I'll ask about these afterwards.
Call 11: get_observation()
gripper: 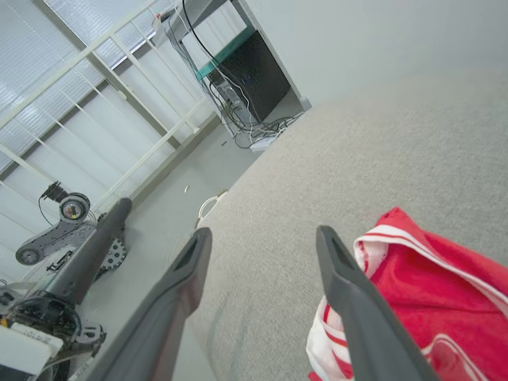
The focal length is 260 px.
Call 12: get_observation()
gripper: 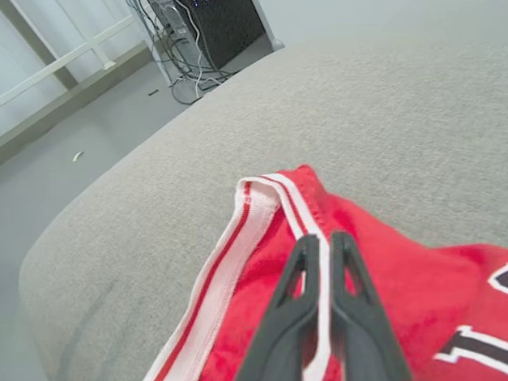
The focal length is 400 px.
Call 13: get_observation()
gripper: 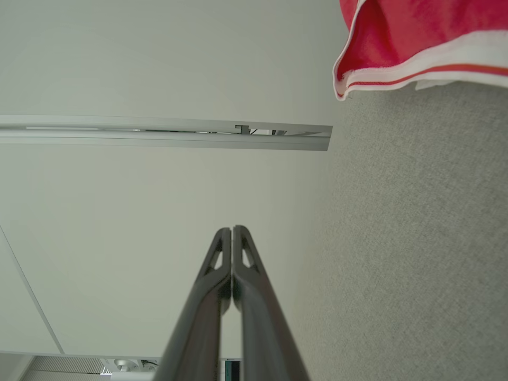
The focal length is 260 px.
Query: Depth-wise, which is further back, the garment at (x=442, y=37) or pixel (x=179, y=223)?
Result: It's pixel (x=179, y=223).
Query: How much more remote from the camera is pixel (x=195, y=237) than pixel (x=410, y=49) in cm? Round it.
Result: 49 cm farther.
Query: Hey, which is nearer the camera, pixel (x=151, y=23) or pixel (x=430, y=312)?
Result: Pixel (x=430, y=312) is nearer.
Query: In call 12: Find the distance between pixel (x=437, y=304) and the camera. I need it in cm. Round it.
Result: I'd say 12 cm.
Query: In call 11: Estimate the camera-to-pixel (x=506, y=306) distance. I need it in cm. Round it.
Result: 11 cm, roughly.
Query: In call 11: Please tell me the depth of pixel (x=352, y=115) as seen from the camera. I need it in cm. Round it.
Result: Its depth is about 41 cm.
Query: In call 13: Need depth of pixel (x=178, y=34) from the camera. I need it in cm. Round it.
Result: I'd estimate 47 cm.
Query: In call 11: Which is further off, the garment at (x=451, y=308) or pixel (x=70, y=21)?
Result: It would be pixel (x=70, y=21).
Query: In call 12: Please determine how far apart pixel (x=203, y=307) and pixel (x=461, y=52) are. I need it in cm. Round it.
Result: Roughly 31 cm.
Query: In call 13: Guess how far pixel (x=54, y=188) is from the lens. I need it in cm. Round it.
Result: 56 cm, roughly.
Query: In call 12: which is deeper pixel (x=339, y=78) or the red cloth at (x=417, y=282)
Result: Pixel (x=339, y=78) is the farther one.
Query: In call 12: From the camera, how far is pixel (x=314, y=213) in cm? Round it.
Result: The camera is 18 cm from pixel (x=314, y=213).
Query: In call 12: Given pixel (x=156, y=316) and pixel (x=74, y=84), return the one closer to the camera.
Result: Pixel (x=156, y=316) is closer to the camera.
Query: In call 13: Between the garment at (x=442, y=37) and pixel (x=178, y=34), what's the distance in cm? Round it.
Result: About 45 cm.
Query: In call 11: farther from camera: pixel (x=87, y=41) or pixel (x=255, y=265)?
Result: Pixel (x=87, y=41) is further.
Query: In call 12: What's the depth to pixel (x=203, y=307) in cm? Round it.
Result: The depth is 20 cm.
